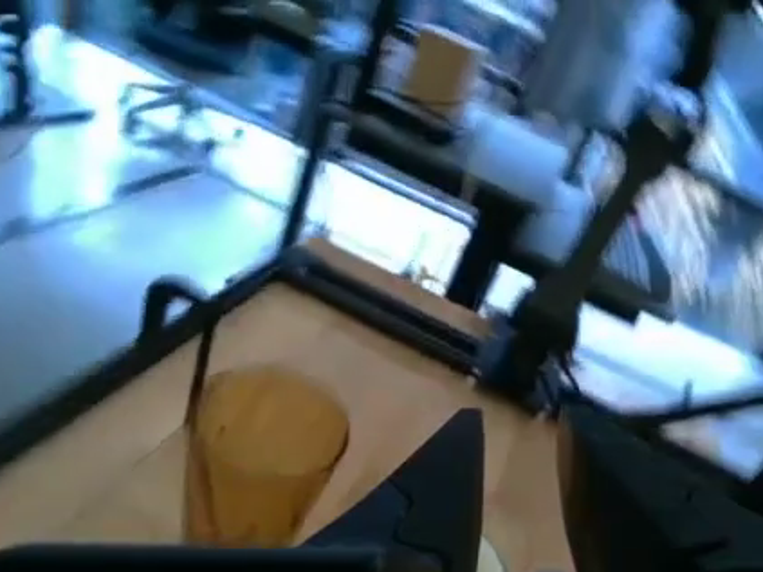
Prompt: Up or down relative to the camera picture to get the arm pointing at the tumbler at (262, 450)?
Response: Down

Prompt: How much lateral travel brings the tool tip in line with the tumbler at (262, 450)?
Response: 129 millimeters to the left

Prompt: Along the tool's pointing axis, how far past the tip is the tumbler at (262, 450)?
Response: ~215 millimeters

